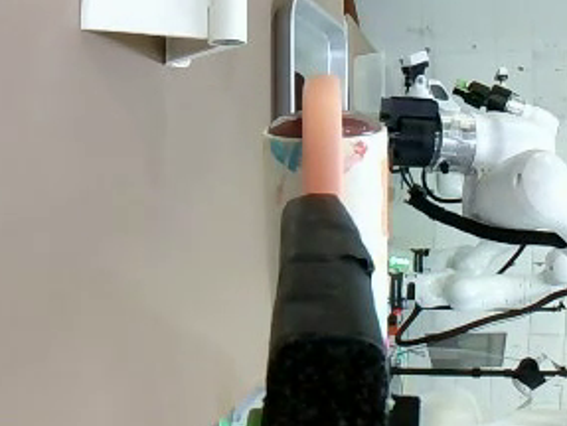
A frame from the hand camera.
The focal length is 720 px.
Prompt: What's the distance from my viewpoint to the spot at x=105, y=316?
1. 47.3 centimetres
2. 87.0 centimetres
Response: 1

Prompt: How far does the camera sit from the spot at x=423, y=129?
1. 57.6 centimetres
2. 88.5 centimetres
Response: 2

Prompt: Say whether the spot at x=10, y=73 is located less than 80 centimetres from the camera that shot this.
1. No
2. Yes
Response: 2

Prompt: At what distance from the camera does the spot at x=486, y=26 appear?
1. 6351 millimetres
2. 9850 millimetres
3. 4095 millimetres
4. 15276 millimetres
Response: 3

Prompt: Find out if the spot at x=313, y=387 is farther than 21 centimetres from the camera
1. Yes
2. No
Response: 2

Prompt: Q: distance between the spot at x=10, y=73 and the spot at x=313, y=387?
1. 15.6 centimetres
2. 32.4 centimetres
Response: 2

